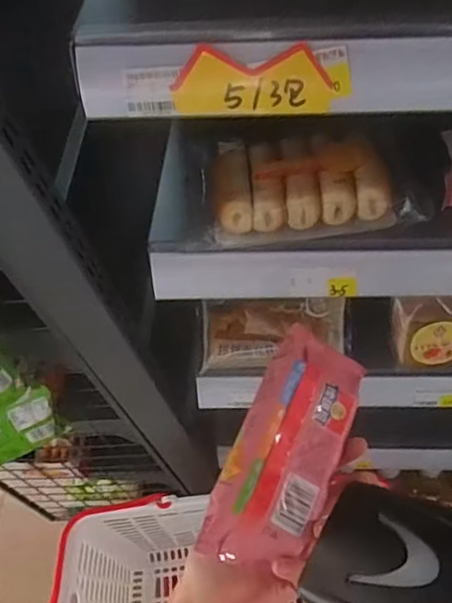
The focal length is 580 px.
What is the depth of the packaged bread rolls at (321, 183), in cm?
52.4
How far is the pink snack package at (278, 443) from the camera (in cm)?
37.6
